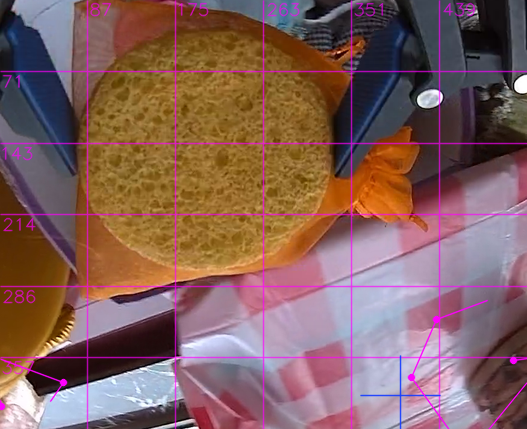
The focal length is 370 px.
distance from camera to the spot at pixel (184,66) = 0.095 metres
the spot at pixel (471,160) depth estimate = 0.250 metres
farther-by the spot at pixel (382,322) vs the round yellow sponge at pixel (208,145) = 0.166 metres
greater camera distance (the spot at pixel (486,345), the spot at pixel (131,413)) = the spot at pixel (131,413)
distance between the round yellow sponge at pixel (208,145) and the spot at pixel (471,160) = 0.230 metres
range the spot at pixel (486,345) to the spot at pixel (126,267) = 0.364 metres
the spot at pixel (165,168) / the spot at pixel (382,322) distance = 0.226 metres
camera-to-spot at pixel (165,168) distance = 0.103 metres
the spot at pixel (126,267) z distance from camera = 0.122 metres
